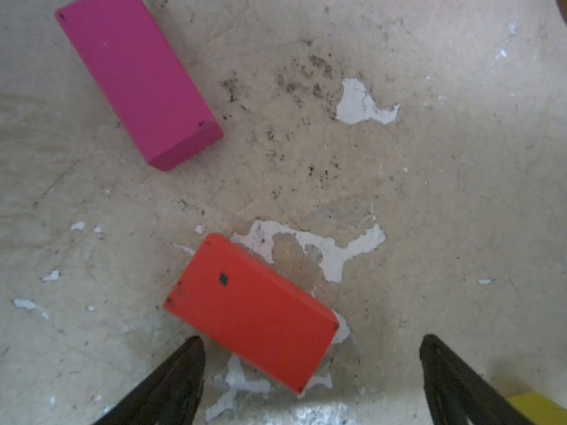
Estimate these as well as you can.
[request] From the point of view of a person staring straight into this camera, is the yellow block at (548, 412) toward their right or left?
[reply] Left.
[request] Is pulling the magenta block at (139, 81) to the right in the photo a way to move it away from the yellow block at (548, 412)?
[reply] No.
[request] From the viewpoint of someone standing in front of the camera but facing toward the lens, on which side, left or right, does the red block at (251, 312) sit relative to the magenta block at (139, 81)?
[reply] Left.
